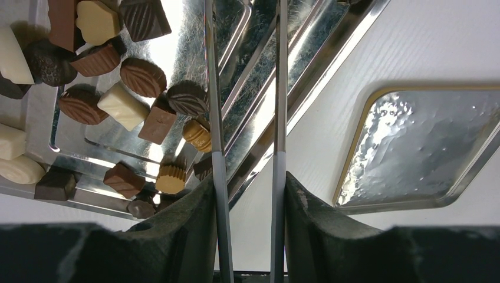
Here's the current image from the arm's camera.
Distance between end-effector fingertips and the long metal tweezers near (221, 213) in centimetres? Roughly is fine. 4
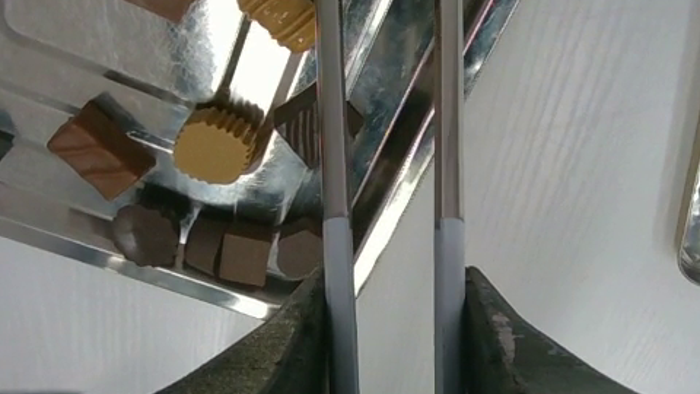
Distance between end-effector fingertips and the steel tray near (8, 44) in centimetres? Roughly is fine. 19
